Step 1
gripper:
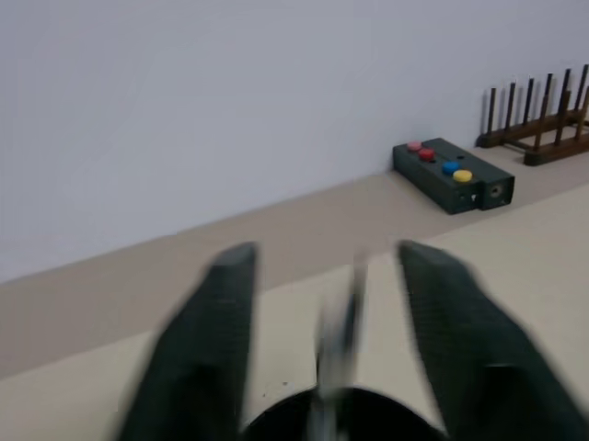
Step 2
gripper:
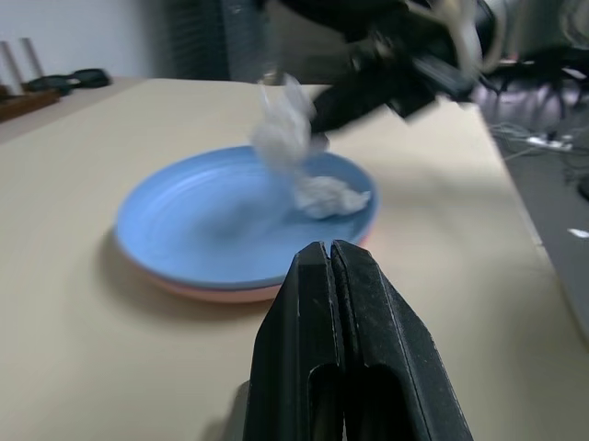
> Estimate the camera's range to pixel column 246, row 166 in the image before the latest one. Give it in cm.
Pixel column 246, row 166 in the image before the latest one sits about 51 cm away.
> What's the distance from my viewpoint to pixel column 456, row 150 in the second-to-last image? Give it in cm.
That's 53 cm.
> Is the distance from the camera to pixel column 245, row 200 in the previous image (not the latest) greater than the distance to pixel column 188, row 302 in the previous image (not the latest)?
Yes.
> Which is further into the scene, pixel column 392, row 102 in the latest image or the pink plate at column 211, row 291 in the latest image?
Pixel column 392, row 102 in the latest image is more distant.
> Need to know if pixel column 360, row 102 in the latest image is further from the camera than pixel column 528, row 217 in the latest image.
No.
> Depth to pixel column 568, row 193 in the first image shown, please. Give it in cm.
It's 45 cm away.
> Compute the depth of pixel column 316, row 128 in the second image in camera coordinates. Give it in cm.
The depth is 23 cm.
